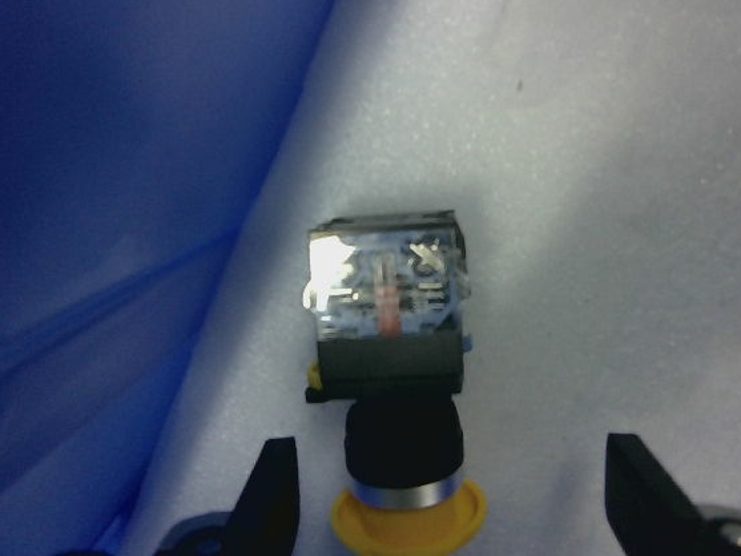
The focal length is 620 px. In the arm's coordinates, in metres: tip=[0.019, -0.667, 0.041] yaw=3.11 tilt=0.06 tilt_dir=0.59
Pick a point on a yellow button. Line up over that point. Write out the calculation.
Yellow button: pixel (413, 527)
Going straight down, the gripper lands at: (448, 460)
Offset right in the picture ~ -0.009 m
Offset up in the picture ~ -0.008 m
Picture right, in the arm's axes = (cos(yaw), sin(yaw)) = (cos(3.11), sin(3.11)) = (-1.000, 0.032)
Picture up, in the arm's axes = (-sin(yaw), cos(yaw)) = (-0.032, -1.000)
Move = offset right * picture right + offset up * picture up = -0.009 * (-1.000, 0.032) + (-0.008) * (-0.032, -1.000) = (0.009, 0.008) m
New position = tip + move = (0.019, -0.667) + (0.009, 0.008) = (0.028, -0.659) m
Length of the move = sqrt(0.009**2 + 0.008**2) = 0.012 m
Lined up before the move (within 0.02 m)? 0.012 < 0.02, so yes
